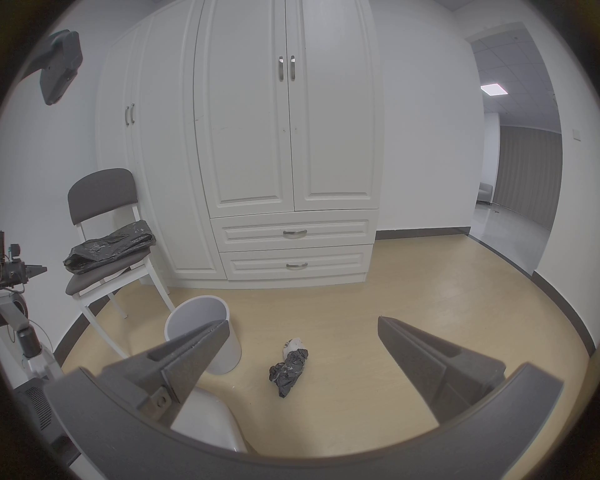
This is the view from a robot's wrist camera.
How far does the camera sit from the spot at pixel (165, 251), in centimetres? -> ~76.8 centimetres.
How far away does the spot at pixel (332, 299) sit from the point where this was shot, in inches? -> ~32.0 inches.
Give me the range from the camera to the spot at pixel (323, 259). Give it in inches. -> ~32.3 inches.
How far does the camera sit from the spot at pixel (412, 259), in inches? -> ~42.6 inches.
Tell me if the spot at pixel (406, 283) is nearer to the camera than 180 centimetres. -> Yes.
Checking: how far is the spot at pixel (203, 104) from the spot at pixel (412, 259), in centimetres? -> ~156.6 centimetres.
